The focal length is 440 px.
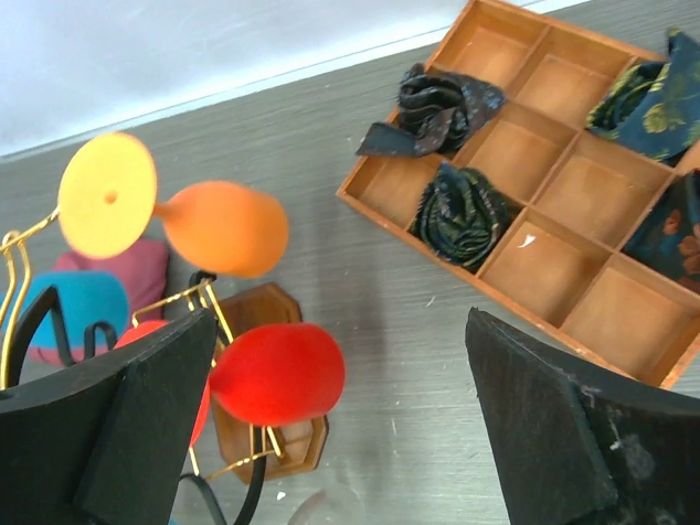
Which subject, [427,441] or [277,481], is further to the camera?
[277,481]

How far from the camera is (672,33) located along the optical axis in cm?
37.6

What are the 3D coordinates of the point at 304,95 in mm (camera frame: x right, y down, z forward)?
(-60, -219, 568)

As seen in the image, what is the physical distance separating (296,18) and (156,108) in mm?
279

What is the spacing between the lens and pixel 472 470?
0.418 meters

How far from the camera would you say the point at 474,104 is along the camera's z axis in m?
0.404

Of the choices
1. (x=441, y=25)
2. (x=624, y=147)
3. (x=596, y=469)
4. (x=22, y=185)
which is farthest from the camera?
(x=22, y=185)

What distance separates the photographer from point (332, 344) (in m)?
0.355

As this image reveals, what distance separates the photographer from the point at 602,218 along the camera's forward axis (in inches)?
16.49

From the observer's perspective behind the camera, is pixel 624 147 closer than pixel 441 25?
Yes

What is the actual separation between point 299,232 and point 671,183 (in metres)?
0.373

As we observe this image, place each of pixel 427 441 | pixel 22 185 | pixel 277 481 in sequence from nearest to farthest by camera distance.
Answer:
pixel 427 441 < pixel 277 481 < pixel 22 185

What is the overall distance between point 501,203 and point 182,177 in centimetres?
43.5

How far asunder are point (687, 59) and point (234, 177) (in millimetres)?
488

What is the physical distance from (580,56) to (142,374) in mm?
503

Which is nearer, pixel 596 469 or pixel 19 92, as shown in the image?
pixel 596 469

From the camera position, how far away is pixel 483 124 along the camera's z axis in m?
0.414

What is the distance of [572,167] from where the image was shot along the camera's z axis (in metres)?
0.437

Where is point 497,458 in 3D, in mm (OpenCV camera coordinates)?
(42, 55, 121)

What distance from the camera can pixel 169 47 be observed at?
0.543 meters

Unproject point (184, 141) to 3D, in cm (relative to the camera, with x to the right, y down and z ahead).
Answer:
(-23.8, -17.4, 62.2)

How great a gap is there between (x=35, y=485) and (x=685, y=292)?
1.389 feet

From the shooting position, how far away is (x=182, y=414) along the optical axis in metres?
0.120
